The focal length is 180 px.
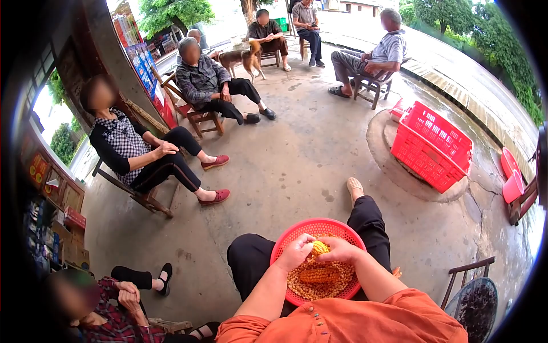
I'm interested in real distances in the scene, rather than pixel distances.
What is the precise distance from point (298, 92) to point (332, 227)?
1668 millimetres

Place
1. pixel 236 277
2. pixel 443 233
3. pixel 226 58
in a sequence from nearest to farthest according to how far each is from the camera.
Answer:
pixel 236 277
pixel 443 233
pixel 226 58

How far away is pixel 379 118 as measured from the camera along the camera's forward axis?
1.461 meters

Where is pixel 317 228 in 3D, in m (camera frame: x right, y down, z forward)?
(0.122, 0.223, 0.598)

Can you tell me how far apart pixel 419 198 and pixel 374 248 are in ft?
2.812

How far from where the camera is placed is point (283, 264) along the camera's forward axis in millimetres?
419

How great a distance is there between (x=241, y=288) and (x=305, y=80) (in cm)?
228.6

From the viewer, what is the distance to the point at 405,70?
2.641 metres

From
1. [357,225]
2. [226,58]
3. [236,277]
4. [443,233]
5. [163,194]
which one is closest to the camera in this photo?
[236,277]

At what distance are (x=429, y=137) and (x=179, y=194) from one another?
82.64 inches

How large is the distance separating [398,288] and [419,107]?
132.1 centimetres

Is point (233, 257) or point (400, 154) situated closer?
point (233, 257)

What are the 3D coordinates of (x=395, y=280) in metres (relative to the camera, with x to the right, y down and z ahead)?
(0.292, 0.298, 0.320)

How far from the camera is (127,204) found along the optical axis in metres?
1.201

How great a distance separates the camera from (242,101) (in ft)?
6.006

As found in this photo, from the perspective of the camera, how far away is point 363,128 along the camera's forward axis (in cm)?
143.0

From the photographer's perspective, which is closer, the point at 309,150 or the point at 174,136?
the point at 174,136

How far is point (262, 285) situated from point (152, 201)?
0.983 m

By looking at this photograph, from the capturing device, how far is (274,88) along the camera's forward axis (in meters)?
1.983

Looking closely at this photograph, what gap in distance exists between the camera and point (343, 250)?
1.410 feet

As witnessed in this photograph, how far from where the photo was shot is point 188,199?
3.772ft

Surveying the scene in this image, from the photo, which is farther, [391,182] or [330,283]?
[391,182]

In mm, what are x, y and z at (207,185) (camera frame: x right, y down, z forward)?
(-568, 142, 1216)
